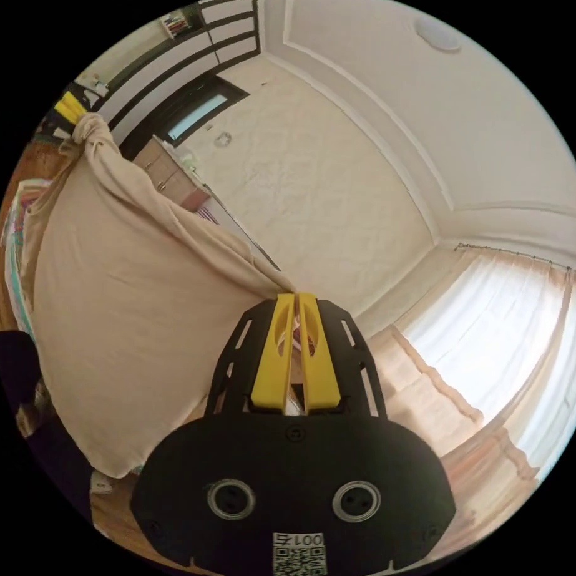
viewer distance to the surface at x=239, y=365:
69 mm
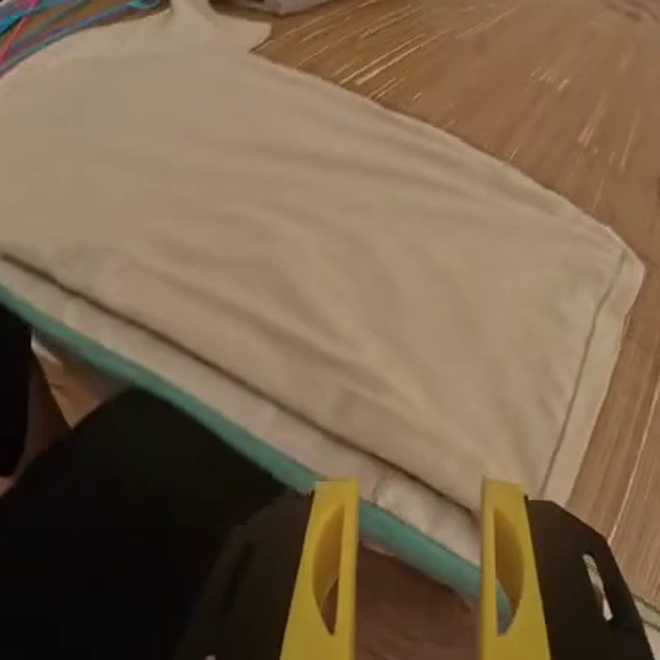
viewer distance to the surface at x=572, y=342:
257 mm
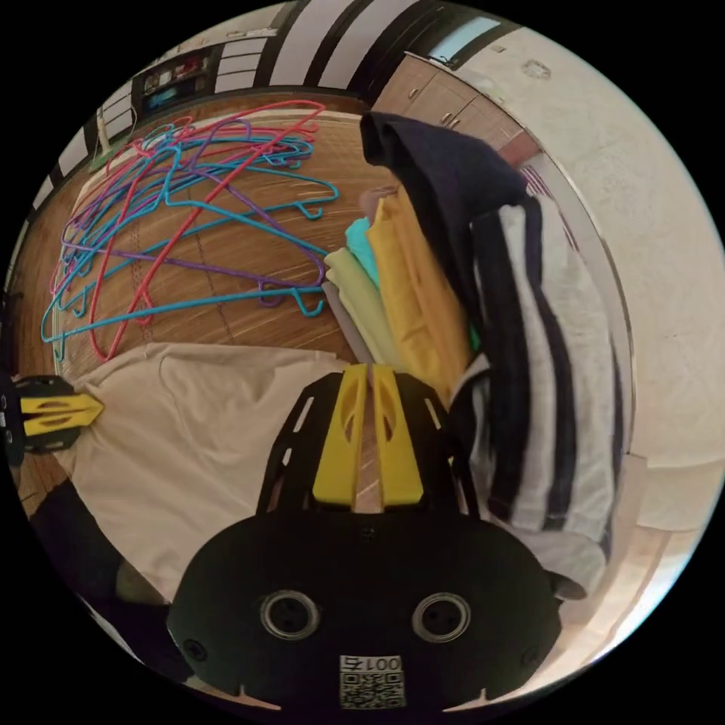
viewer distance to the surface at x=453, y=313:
95 mm
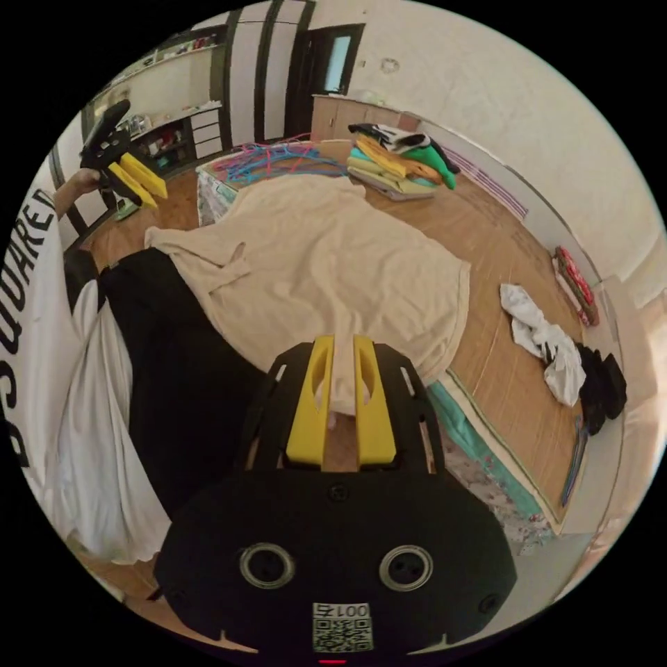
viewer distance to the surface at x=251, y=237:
328 mm
